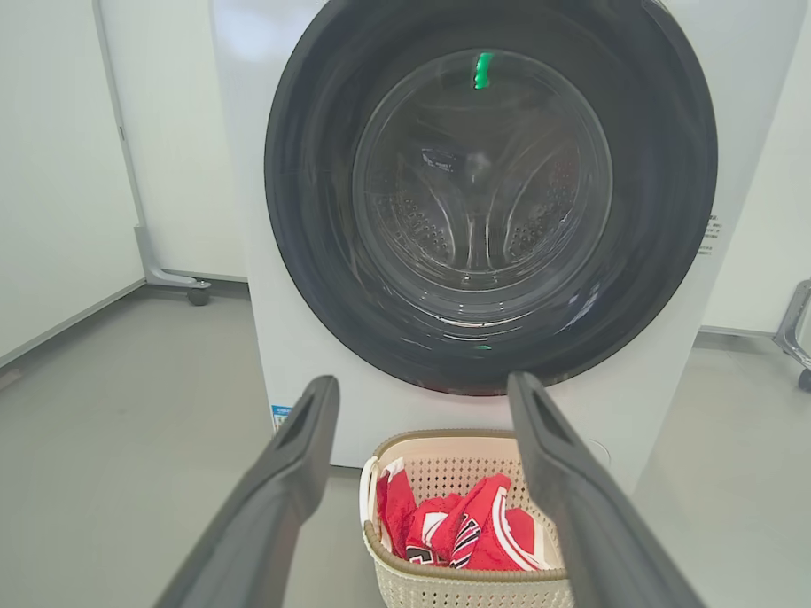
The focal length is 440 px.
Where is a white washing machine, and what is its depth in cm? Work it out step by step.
Pixel: (496, 149)
Endpoints: (245, 245), (725, 245)
Size in the image = 725 - 245 = 480 px
Real size ≈ 59.9 cm
Distance = focal length * real size / size in the image = 440 * 59.9 / 480 = 54.9 cm
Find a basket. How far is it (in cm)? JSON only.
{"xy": [437, 596], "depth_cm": 48.1}
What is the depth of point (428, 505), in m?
0.569
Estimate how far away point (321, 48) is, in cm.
44.4
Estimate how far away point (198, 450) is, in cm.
70.8
